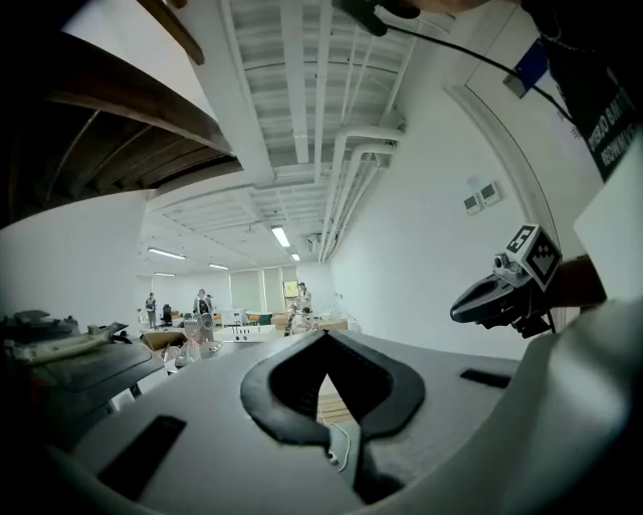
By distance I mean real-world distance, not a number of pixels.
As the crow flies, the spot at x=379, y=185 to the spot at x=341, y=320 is two hundred ninety centimetres.
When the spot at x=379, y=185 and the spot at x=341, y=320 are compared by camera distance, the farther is the spot at x=341, y=320.
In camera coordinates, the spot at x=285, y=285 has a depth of five hundred forty-two centimetres.
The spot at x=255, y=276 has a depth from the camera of five hundred forty-four centimetres.
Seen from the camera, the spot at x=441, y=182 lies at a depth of seventy-four centimetres.
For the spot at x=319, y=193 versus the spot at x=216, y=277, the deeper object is the spot at x=216, y=277.
